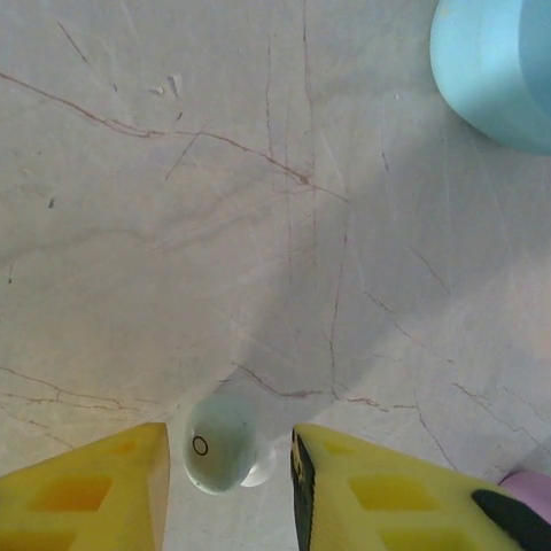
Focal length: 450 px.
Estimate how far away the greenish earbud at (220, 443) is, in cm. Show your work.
Physical size ~ 2.0 cm
Edge pixels: (200, 401), (240, 484)
Size in the image = sqrt((240 - 200)**2 + (484 - 401)**2) = 92 px
Depth = focal length * physical size / size in the image = 450 * 2.0 / 92 = 9.8 cm
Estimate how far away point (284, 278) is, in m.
0.10
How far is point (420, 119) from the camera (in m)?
0.11
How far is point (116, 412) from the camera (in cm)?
9.5
